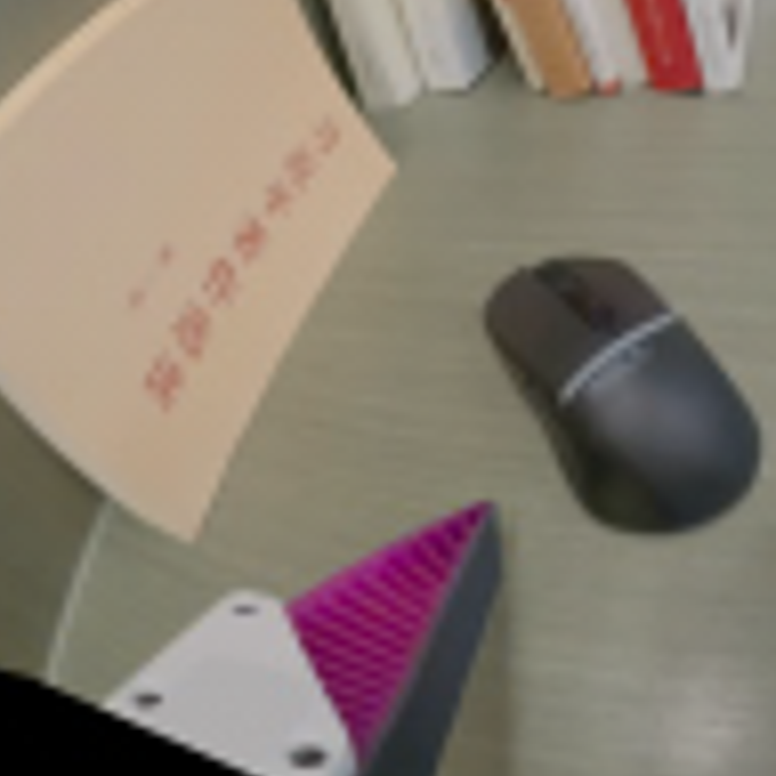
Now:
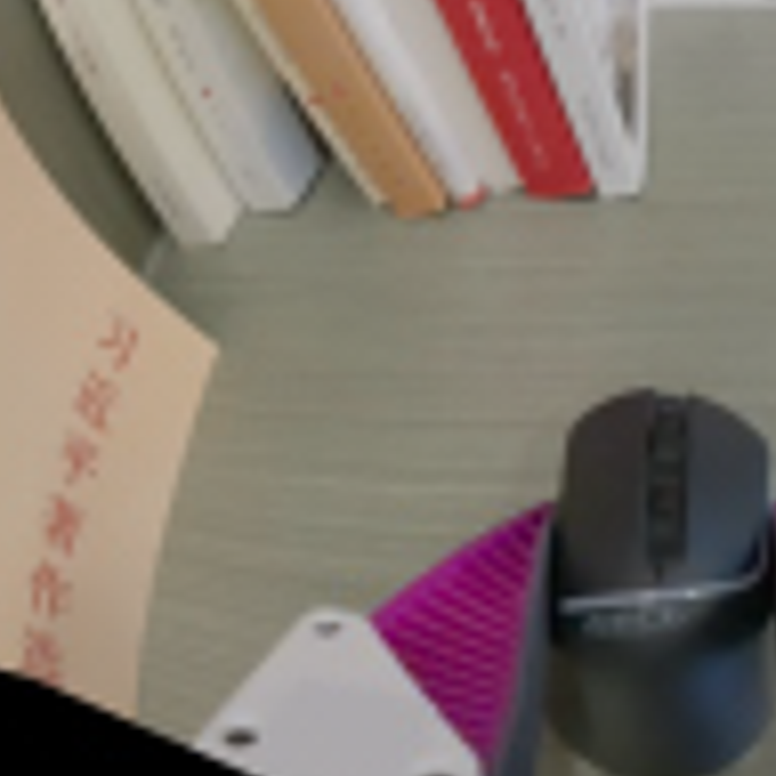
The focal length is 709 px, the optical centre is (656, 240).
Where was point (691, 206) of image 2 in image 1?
[772, 104]
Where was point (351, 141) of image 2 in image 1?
[526, 29]
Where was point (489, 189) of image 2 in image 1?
[623, 81]
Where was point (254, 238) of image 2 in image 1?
[431, 106]
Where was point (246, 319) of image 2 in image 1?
[421, 153]
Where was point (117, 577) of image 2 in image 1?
[279, 298]
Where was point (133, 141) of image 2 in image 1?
[350, 14]
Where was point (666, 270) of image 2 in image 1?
[750, 138]
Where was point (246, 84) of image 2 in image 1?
out of view
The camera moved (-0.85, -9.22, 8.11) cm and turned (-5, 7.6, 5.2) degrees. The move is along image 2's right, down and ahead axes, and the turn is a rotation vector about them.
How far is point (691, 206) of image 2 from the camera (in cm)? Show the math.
Match in image 1: (772, 104)
Lens distortion: small
With the camera's turn undone = (772, 104) rotated by (5, -7.6, -5.2) degrees = (663, 35)
Shift in y = 35 − 206 = -171 px
Pixels from centre = 35 − 240 = -205 px
Depth = (focal length × move down − pixels from centre × move ahead) ÷ shift = (709 × (-9.22) − (-205) × 8.11) ÷ (-171) = (-6536.98 − (-1662.55)) ÷ (-171) = -4874.43 ÷ (-171) = 28.5 cm
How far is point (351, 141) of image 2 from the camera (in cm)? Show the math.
Match in image 1: (526, 29)
Lens distortion: too large to triangulate
Depth ≈ 24.5 cm
